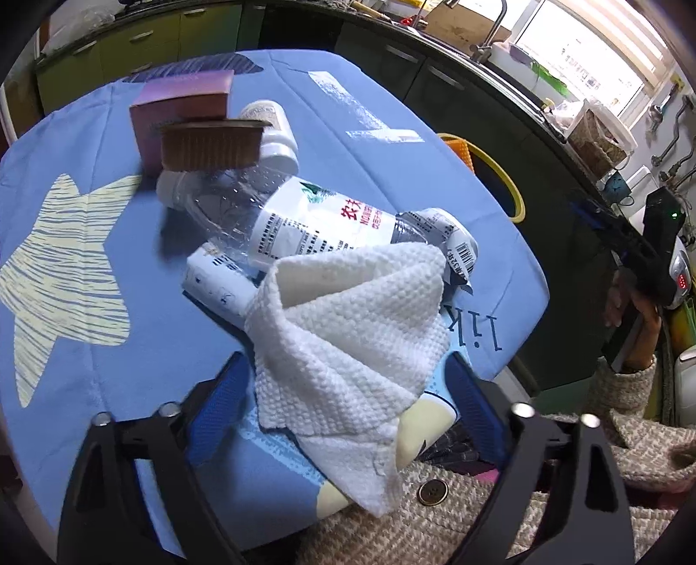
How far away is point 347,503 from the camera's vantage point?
12.2cm

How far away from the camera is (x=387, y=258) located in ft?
0.39

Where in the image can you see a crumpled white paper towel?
(348,330)

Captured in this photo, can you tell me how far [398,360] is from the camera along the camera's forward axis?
0.387 feet

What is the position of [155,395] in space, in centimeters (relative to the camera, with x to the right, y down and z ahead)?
(-11.0, 6.4, 11.6)

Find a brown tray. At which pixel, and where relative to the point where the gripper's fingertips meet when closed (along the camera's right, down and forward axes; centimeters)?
[209, 143], offset (-7.0, -10.8, -2.0)

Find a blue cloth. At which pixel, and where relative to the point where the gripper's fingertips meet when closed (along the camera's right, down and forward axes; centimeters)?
(143,330), offset (-12.4, -0.7, -0.1)

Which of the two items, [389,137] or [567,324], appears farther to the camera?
[567,324]

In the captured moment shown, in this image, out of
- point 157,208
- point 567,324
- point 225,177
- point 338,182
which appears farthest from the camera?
point 567,324

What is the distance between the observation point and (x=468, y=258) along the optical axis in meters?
0.17

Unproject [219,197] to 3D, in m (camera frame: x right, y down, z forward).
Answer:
(-0.075, -0.052, 0.140)

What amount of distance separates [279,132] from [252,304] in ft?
0.43

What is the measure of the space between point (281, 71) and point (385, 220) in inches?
13.92

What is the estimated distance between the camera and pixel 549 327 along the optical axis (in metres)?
0.80

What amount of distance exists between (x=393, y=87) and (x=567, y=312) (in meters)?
1.01

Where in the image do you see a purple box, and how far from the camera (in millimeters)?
(182, 100), 124 millimeters

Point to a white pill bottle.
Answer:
(271, 130)

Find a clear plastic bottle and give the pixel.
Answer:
[279, 212]

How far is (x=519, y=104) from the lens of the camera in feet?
1.64

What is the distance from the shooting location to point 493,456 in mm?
61

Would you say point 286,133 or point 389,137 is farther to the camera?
point 389,137

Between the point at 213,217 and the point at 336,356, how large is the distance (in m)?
0.11

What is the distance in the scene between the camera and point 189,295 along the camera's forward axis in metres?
0.15
